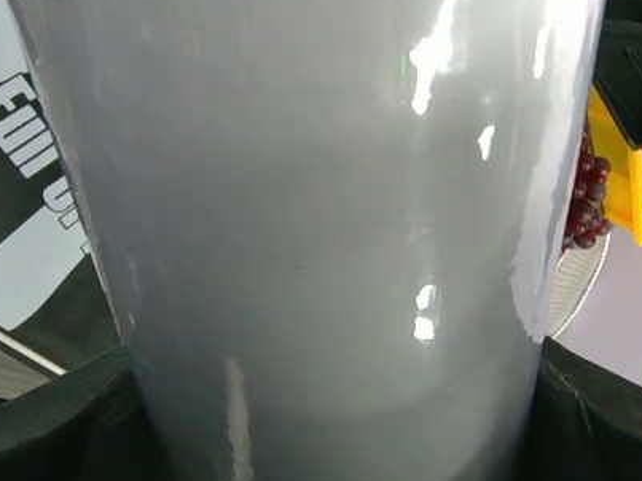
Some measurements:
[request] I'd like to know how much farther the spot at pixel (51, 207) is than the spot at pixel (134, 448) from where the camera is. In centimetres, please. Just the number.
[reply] 13.1
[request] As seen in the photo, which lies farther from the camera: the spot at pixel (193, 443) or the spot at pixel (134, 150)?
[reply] spot at pixel (193, 443)
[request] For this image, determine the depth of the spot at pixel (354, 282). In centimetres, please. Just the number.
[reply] 6.6
